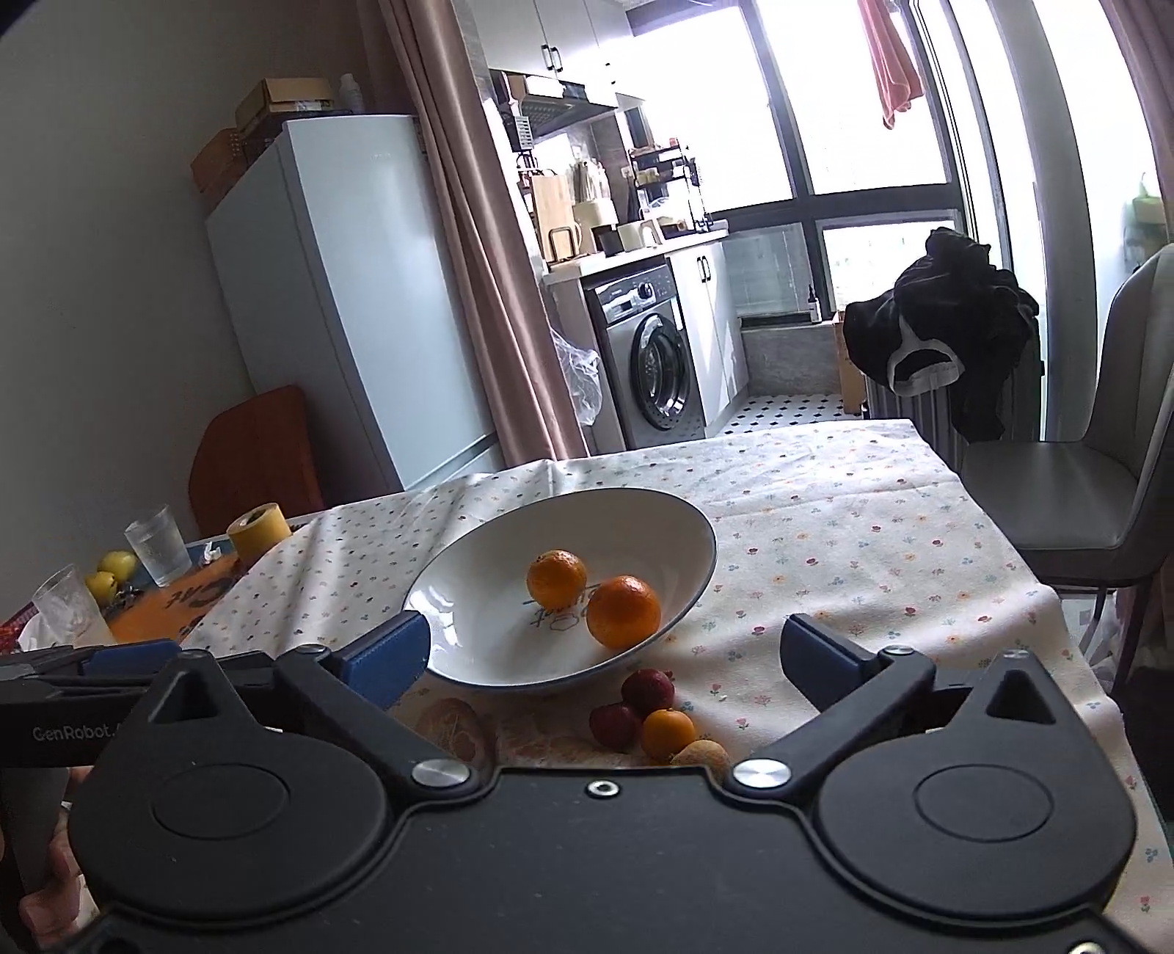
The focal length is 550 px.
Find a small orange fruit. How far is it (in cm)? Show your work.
Position in the image: (556, 581)
Endpoints: (535, 601), (578, 557)
Apparent size = sqrt((578 - 535)^2 + (601 - 557)^2) = 62 px
Physical size ≈ 3.9 cm
Depth = focal length * physical size / apparent size = 550 * 3.9 / 62 = 34.6 cm
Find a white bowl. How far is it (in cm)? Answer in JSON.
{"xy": [495, 637], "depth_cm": 34.2}
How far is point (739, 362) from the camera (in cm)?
274.6
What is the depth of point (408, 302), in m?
1.123
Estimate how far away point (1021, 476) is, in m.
0.825
